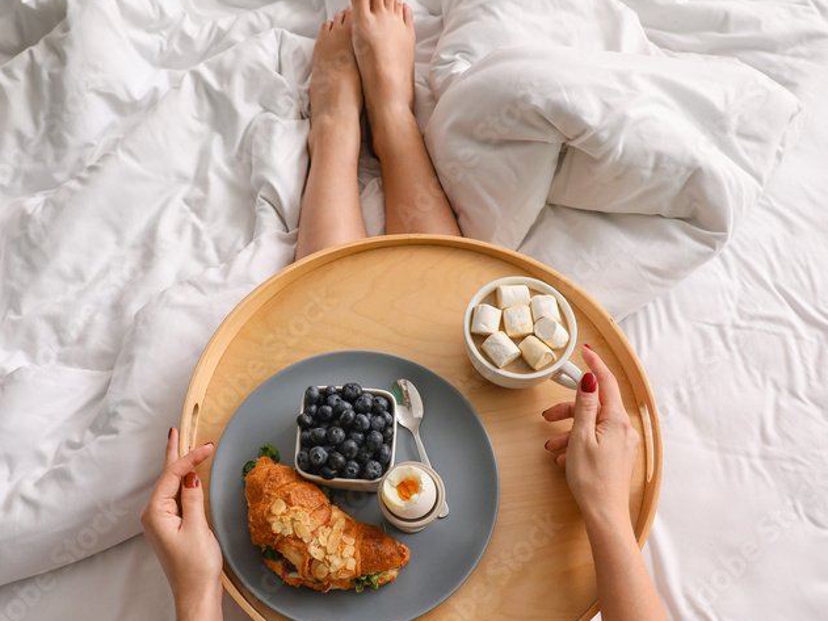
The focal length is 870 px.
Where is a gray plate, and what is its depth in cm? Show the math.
Position in the image: (427, 548)
Edges: (214, 458), (495, 524)
Apparent span = √((495 - 214)² + (524 - 458)²) = 289 px
Actual span ≈ 26.2 cm
Distance = focal length × actual span / apparent span = 870 × 26.2 / 289 = 78.9 cm
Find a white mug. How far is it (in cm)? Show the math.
Position in the image: (534, 377)
Edges: (470, 301), (576, 384)
Apparent span = √((576 - 470)² + (384 - 301)²) = 135 px
Actual span ≈ 12.6 cm
Distance = focal length × actual span / apparent span = 870 × 12.6 / 135 = 81.2 cm
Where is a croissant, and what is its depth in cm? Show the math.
Position in the image: (315, 533)
Edges: (246, 489), (390, 580)
Apparent span = √((390 - 246)² + (580 - 489)²) = 170 px
Actual span ≈ 14.4 cm
Distance = focal length × actual span / apparent span = 870 × 14.4 / 170 = 73.7 cm
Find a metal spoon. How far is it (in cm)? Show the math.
Position in the image: (412, 420)
Edges: (399, 380), (444, 515)
Apparent span = √((444 - 399)² + (515 - 380)²) = 142 px
Actual span ≈ 13.4 cm
Distance = focal length × actual span / apparent span = 870 × 13.4 / 142 = 82.1 cm
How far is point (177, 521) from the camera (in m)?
0.729
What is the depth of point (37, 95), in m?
1.029
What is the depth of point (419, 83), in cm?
110.3
